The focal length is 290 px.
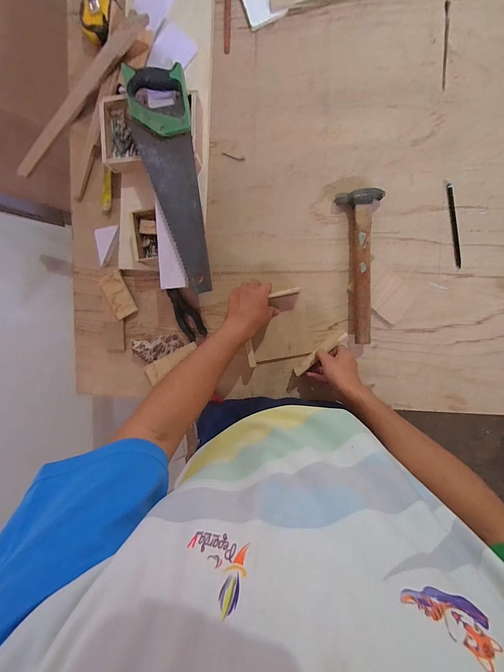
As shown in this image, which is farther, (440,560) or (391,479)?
(391,479)

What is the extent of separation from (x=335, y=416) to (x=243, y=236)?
0.418 meters

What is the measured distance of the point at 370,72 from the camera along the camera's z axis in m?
0.586

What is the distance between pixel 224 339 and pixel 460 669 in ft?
1.307

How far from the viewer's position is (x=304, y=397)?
64.0 cm

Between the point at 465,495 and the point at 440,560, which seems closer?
the point at 440,560

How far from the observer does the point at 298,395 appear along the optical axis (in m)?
0.640

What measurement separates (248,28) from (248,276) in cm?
52.1

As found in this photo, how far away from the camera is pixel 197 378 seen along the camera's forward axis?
1.382 ft

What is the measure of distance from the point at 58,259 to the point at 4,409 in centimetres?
56.8

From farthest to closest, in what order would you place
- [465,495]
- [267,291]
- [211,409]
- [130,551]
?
[211,409] → [267,291] → [465,495] → [130,551]

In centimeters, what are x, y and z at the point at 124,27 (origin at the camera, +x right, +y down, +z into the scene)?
(-26.8, -64.9, 61.5)

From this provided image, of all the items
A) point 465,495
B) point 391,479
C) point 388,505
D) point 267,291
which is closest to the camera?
point 388,505

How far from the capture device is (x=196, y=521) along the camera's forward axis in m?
0.231

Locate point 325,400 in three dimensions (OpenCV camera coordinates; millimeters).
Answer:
(157, 139, 619)

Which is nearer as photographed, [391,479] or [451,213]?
[391,479]

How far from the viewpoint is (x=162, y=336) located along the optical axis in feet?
2.160

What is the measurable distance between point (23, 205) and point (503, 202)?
1.390m

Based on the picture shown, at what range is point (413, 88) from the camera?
579mm

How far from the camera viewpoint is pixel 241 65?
623mm

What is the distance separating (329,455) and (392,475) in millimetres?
68

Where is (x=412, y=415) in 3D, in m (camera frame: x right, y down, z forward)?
(0.753, 0.373, 1.354)

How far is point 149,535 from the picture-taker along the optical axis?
0.714ft
